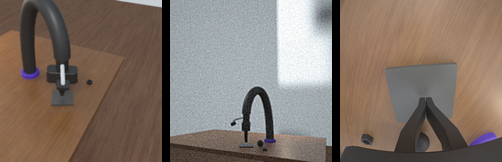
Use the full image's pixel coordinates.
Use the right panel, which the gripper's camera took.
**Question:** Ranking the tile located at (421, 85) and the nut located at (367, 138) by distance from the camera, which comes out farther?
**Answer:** the nut

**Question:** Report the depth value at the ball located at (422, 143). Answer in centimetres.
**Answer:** 15.9 cm

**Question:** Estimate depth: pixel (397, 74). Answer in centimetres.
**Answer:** 13.2 cm

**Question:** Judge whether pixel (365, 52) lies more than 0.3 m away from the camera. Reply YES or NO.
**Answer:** NO

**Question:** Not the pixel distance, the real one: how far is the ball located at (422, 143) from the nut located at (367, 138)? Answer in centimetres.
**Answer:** 11.8 cm

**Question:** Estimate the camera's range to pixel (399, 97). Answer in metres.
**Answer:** 0.146 m

